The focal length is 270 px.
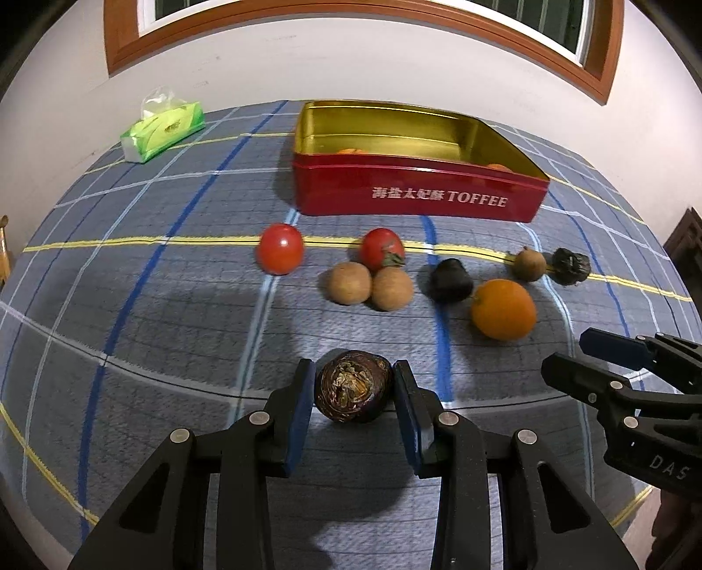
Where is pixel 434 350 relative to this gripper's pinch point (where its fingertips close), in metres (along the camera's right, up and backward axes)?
(0.045, 0.005, -0.009)

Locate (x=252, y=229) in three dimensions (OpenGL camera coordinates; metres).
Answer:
(-0.075, 0.050, -0.189)

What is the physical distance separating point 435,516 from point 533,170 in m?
0.298

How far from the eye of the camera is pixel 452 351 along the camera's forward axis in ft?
0.458

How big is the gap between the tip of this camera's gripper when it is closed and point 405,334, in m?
0.035

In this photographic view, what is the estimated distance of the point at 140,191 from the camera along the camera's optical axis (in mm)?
232

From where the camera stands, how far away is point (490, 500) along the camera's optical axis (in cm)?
9.1

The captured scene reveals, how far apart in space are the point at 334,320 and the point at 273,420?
3.10 inches

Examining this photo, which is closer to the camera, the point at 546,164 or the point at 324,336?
the point at 324,336

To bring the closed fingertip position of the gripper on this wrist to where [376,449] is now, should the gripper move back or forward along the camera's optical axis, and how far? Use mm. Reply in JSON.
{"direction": "back", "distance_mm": 22}

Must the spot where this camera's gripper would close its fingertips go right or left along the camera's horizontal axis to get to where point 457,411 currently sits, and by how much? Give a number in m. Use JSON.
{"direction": "right", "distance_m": 0.053}

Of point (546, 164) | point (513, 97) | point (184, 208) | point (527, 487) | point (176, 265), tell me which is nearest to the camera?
point (527, 487)

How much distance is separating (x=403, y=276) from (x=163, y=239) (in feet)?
0.631

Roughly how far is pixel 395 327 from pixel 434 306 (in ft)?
0.096

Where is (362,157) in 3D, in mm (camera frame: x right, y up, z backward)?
(7, 94, -165)

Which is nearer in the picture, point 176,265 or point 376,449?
point 376,449

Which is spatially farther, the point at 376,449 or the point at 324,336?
the point at 324,336

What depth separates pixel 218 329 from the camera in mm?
140

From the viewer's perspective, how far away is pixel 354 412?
0.333ft

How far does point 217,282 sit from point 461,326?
0.154 m

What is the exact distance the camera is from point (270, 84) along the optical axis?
0.491 metres

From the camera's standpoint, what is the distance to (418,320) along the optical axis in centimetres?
15.0

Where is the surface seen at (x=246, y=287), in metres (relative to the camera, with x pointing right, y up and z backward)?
(-0.066, 0.005, -0.158)

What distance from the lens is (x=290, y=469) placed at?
63mm

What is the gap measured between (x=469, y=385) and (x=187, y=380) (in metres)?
0.151

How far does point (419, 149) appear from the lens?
296mm

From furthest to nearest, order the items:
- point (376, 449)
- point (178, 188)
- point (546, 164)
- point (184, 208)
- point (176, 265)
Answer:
1. point (546, 164)
2. point (178, 188)
3. point (184, 208)
4. point (176, 265)
5. point (376, 449)
